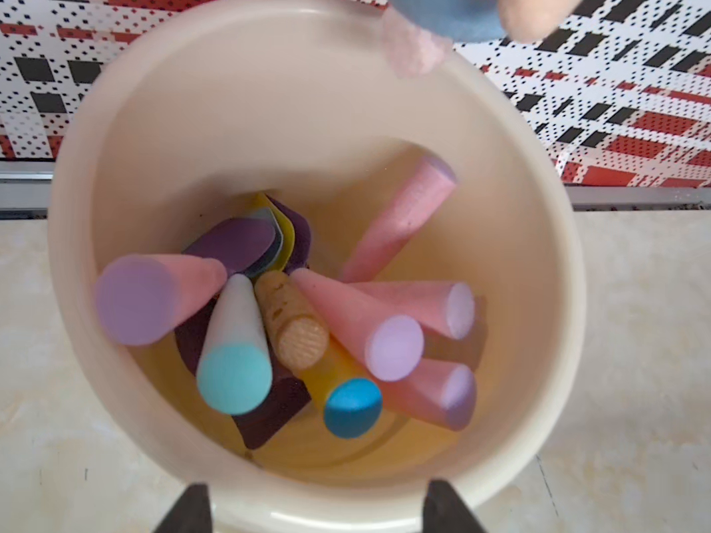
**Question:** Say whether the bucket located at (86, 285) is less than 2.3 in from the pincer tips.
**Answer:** no

